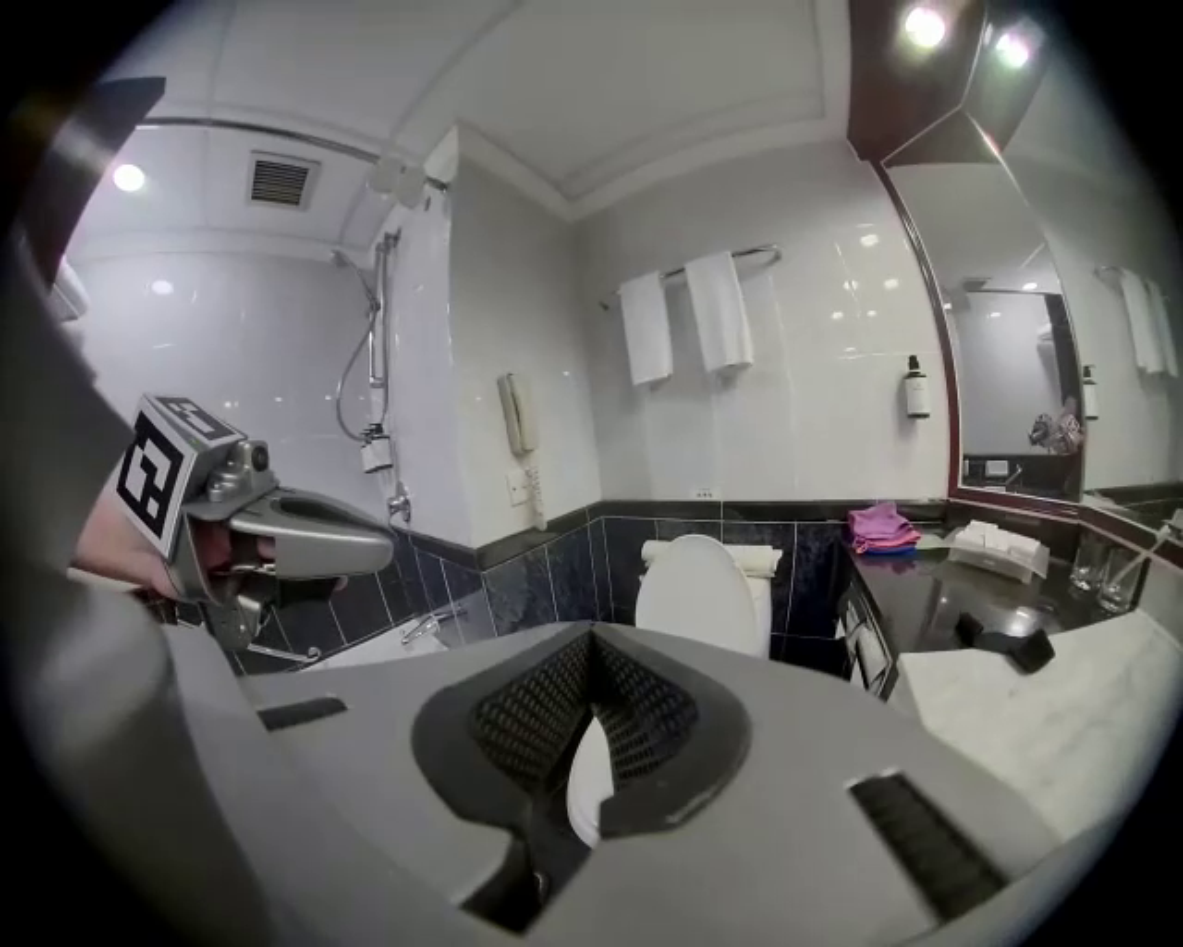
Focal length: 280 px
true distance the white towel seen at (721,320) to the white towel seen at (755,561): 68.2 centimetres
